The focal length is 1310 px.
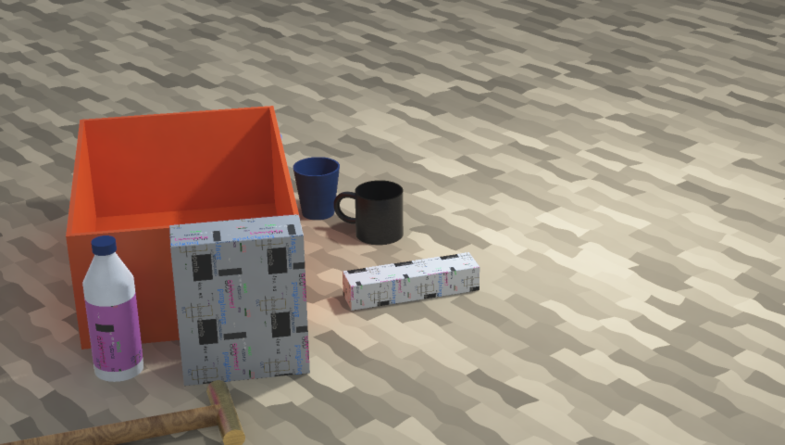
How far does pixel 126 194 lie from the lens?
2.084 metres

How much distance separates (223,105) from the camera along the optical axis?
253.1 centimetres

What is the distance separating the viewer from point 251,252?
1.598 m

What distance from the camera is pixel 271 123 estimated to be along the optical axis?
203.8 cm

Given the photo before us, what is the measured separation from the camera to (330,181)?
205.2 cm

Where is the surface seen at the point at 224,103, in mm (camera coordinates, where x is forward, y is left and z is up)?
(2540, 327, 231)

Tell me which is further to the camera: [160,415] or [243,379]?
[243,379]

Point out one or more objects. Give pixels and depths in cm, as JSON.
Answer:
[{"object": "box", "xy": [410, 281], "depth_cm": 183.7}, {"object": "cup", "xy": [317, 186], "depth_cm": 204.8}]

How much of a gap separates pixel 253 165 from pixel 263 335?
0.507 metres

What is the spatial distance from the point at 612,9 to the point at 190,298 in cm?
172.4

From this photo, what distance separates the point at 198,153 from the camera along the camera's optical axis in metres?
2.074

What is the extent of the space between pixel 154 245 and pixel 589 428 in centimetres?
60.2

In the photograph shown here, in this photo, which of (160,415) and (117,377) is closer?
(160,415)

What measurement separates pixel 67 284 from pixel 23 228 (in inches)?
8.31

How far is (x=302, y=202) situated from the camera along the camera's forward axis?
6.818 ft

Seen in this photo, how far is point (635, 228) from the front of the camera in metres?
2.046

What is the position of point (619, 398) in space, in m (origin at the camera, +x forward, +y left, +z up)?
(1.633, -0.284, -0.219)

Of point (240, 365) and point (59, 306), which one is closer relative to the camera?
point (240, 365)
